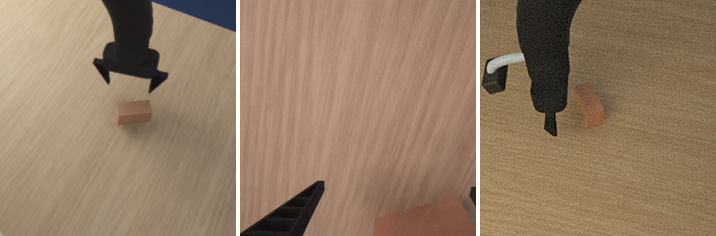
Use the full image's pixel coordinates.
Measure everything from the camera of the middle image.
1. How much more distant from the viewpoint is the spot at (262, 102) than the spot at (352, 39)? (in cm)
approximately 2.3 centimeters
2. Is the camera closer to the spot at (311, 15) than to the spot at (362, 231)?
yes
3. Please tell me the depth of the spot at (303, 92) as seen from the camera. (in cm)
approximately 13.2 centimeters
